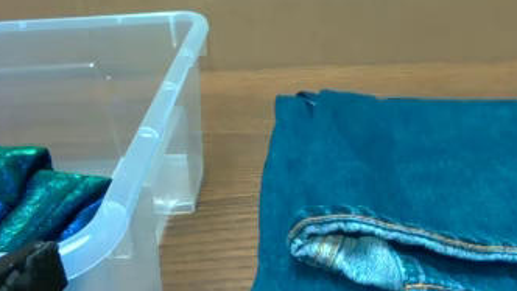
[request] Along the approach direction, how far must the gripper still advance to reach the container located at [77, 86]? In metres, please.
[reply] 0.316 m
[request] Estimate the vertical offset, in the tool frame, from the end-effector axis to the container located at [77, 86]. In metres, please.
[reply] 0.108 m down
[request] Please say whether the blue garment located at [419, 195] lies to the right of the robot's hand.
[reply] yep
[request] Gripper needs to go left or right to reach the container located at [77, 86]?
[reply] left
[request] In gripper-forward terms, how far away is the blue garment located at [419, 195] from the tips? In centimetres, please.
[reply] 19.6 cm
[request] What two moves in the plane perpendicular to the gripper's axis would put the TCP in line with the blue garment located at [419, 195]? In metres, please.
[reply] 0.078 m to the right / 0.129 m down
